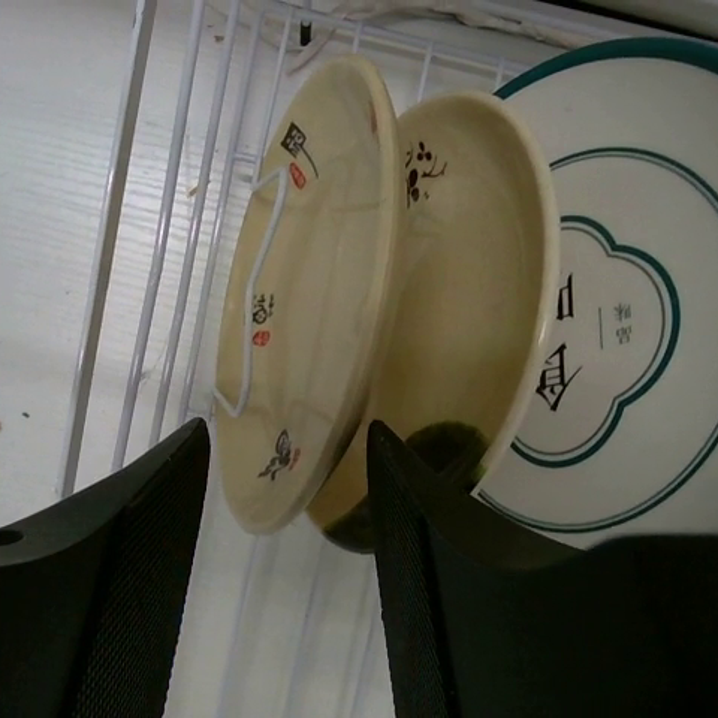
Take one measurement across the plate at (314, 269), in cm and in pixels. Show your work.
Actual size ≈ 14.1 cm
Opposite edges: (260, 531), (355, 58)
Apparent size = sqrt((355 - 260)^2 + (531 - 58)^2) = 482 px
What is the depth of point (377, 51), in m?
0.263
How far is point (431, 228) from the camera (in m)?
0.201
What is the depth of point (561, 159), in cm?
18.7
